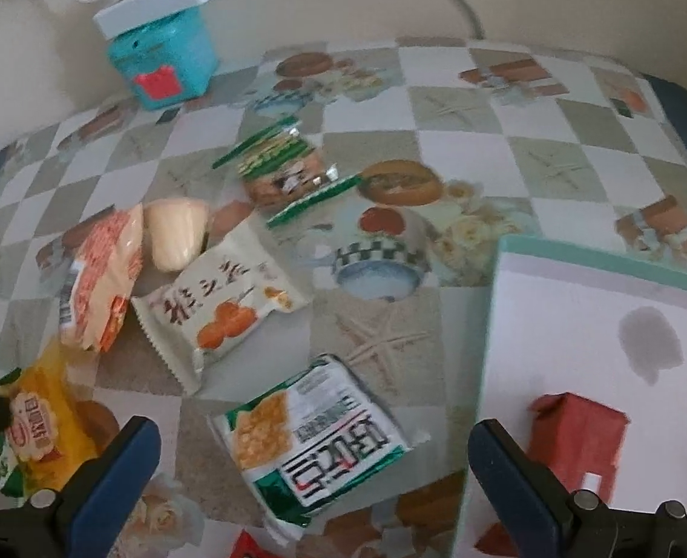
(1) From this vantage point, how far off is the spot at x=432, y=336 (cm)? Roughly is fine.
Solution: Looks like 18 cm.
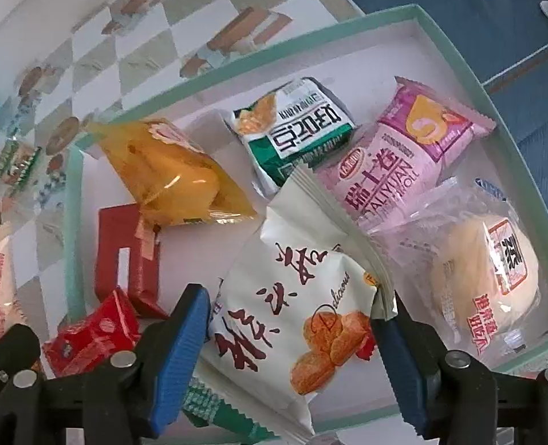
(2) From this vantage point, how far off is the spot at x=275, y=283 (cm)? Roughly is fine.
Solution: Looks like 11 cm.
